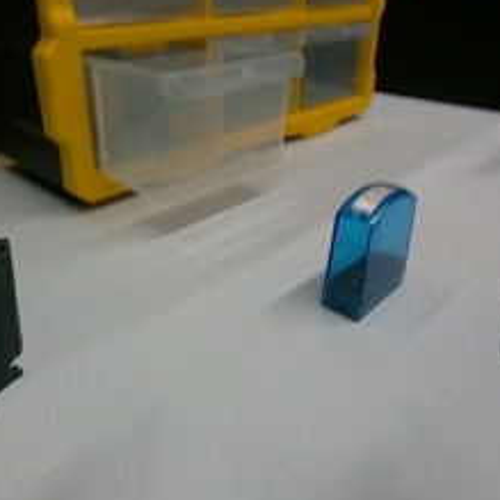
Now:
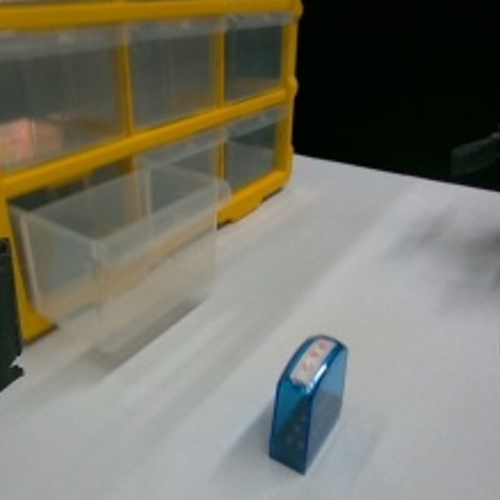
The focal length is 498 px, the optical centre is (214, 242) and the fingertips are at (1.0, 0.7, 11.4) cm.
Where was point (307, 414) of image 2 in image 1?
[363, 270]
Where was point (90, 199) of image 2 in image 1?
[161, 60]
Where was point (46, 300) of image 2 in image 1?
[116, 165]
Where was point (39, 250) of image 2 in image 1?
[110, 103]
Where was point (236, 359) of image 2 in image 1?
[295, 234]
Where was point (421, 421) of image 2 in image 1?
[493, 296]
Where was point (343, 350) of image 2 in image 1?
[410, 198]
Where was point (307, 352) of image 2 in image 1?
[370, 191]
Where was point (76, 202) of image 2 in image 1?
[147, 61]
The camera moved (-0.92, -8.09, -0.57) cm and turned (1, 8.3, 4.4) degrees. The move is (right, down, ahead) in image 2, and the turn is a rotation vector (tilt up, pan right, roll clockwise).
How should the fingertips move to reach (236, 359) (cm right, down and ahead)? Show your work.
In image 1: (295, 234)
Lens distortion: small
With the camera's turn undone = (295, 234) rotated by (-1, -8.3, -4.4) degrees = (222, 239)
Shift in y = 239 - 359 = -120 px
Pixels from centre = 239 - 242 = -3 px
Depth = (focal length * move down - pixels from centre * move ahead) / shift = (498 * (-8.09) - (-3) * (-0.57)) / (-120) = (-4028.82 - 1.71) / (-120) = -4030.53 / (-120) = 33.6 cm
Right of the camera = (x - centre x) * depth / focal length = (236 - 214) * 33.6 / 498 = 1.5 cm
Down from the camera = (y - centre y) * depth / focal length = (359 - 242) * 33.6 / 498 = 7.9 cm
From the fingertips = (right, down, depth) - fingertips = (1.5, 7.9, 33.6) - (1.0, 0.7, 11.4) = (0.5, 7.2, 22.2) cm
Between the fingers? no
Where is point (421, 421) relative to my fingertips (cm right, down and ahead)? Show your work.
In image 1: (493, 296)
Lens distortion: small
With the camera's turn undone = (493, 296) rotated by (-1, -8.3, -4.4) degrees = (409, 283)
Shift in y = 283 - 421 = -138 px
Pixels from centre = 283 - 242 = 41 px
Depth = (focal length * move down - pixels from centre * move ahead) / shift = (498 * (-8.09) - 41 * (-0.57)) / (-138) = (-4028.82 - (-23.37)) / (-138) = -4005.45 / (-138) = 29.0 cm
Right of the camera = (x - centre x) * depth / focal length = (421 - 214) * 29.0 / 498 = 12.1 cm
Down from the camera = (y - centre y) * depth / focal length = (421 - 242) * 29.0 / 498 = 10.4 cm
From the fingertips = (right, down, depth) - fingertips = (12.1, 10.4, 29.0) - (1.0, 0.7, 11.4) = (11.1, 9.7, 17.6) cm
Between the fingers? no
